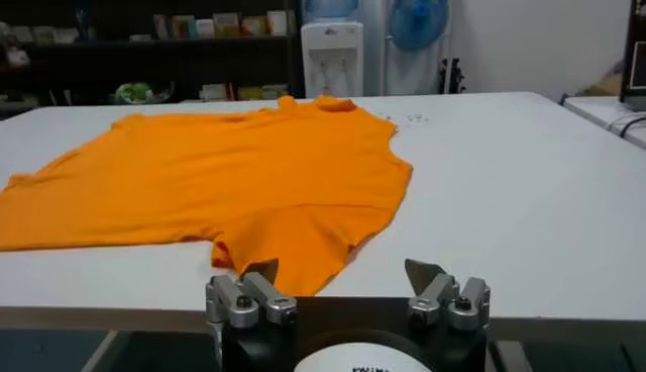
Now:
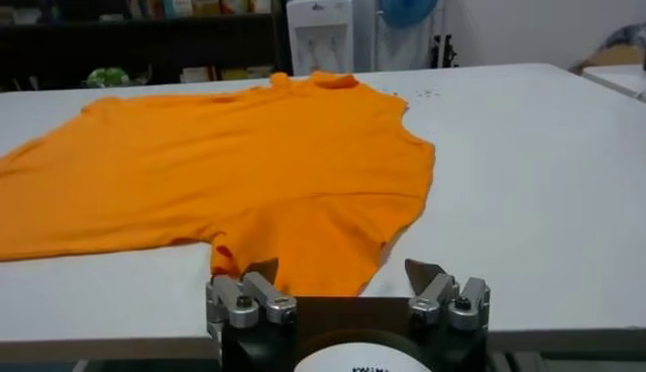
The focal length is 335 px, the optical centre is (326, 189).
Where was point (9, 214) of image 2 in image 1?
[53, 212]
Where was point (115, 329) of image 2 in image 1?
[134, 302]
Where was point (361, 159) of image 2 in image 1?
[347, 176]
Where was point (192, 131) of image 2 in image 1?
[205, 147]
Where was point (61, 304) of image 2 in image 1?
[93, 283]
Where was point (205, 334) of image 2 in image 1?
[203, 308]
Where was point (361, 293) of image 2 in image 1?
[326, 286]
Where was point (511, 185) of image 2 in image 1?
[472, 202]
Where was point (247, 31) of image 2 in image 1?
[264, 52]
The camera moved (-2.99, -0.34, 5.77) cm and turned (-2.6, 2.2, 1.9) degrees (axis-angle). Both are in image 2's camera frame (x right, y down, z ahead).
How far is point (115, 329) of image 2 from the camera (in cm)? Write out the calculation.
Match in image 1: (134, 302)
Lens distortion: small
With the camera's turn undone = (134, 302) rotated by (2.6, -2.2, -1.9) degrees = (123, 294)
Parallax in y = 294 − 329 = -35 px
Pixels from centre = 294 − 189 = 105 px
Depth = (focal length × move down − pixels from centre × move ahead) ÷ parallax = (335 × (-0.34) − 105 × 5.77) ÷ (-35) = (-113.9 − 605.85) ÷ (-35) = -719.75 ÷ (-35) = 20.6 cm
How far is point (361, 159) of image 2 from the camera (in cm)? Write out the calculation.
Match in image 1: (347, 176)
Lens distortion: small
With the camera's turn undone = (347, 176) rotated by (2.6, -2.2, -1.9) degrees = (333, 160)
Parallax in x = 333 − 361 = -28 px
Pixels from centre = 333 − 326 = 7 px
Depth = (focal length × move right − pixels from centre × move ahead) ÷ parallax = (335 × (-2.99) − 7 × 5.77) ÷ (-28) = (-1001.65 − 40.39) ÷ (-28) = -1042.04 ÷ (-28) = 37.2 cm
